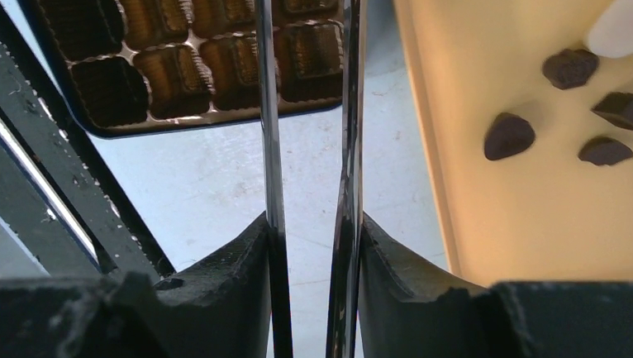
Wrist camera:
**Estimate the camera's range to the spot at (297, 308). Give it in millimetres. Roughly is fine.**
Along the camera's viewing axis, the spot at (297, 308) is 366 millimeters out.

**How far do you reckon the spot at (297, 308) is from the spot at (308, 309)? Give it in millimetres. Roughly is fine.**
The estimated distance from the spot at (308, 309) to the spot at (297, 308) is 11 millimeters.

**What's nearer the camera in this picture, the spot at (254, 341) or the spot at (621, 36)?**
Between the spot at (254, 341) and the spot at (621, 36), the one closer to the camera is the spot at (254, 341).

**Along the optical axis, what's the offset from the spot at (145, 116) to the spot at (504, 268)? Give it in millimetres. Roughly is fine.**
The extra depth of the spot at (504, 268) over the spot at (145, 116) is 84 millimeters.

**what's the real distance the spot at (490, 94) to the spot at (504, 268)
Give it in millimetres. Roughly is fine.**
The straight-line distance between the spot at (490, 94) and the spot at (504, 268) is 158 millimeters.

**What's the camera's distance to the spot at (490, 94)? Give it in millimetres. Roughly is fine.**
The camera sees the spot at (490, 94) at a depth of 244 millimeters.

